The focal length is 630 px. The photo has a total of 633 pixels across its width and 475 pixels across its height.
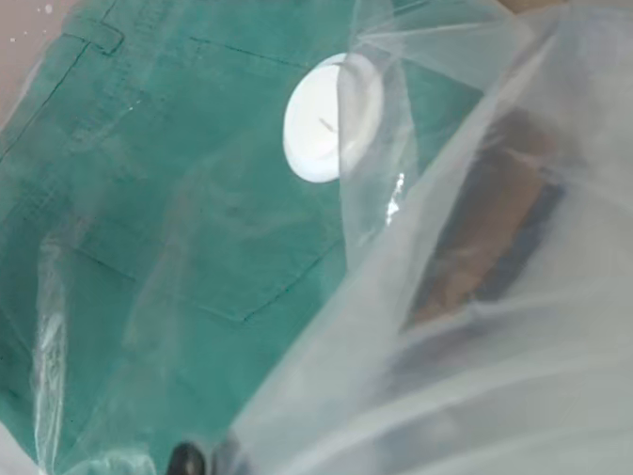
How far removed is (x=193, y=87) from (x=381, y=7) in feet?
0.351

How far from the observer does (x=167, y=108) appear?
329mm

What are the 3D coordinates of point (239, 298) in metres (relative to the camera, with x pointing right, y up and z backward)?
(-0.035, -0.022, -0.274)

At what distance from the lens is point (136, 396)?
0.280m

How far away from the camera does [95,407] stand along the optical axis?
0.288m

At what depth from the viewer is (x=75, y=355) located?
0.991 feet

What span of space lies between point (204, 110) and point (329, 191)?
0.288ft

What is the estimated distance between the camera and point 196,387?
10.55 inches

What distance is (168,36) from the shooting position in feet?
1.131

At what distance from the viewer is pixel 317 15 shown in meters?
0.296

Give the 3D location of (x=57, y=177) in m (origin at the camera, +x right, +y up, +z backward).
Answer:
(-0.148, 0.031, -0.342)

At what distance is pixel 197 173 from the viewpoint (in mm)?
306

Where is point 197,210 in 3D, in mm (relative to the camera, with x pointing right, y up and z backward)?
(-58, 13, -299)

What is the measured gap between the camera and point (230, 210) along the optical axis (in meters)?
0.291

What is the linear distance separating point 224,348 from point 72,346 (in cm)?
8.7

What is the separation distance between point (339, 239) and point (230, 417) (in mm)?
77
